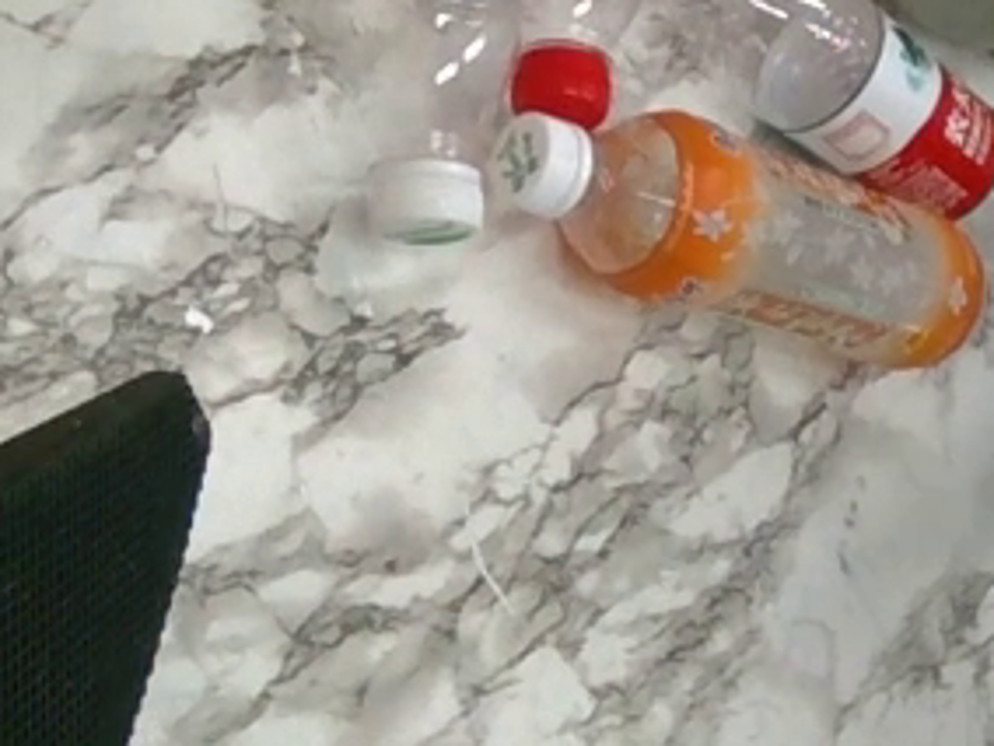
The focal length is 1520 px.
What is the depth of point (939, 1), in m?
0.679
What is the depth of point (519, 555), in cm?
47.5
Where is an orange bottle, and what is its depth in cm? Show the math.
Pixel: (705, 218)
Edges: (713, 305), (765, 149)
Span in pixels = sqrt((765 - 713)^2 + (305 - 149)^2) = 164 px
True span: about 5.5 cm
Depth = focal length * true span / span in pixels = 1520 * 5.5 / 164 = 51.0 cm
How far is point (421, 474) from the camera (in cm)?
45.3
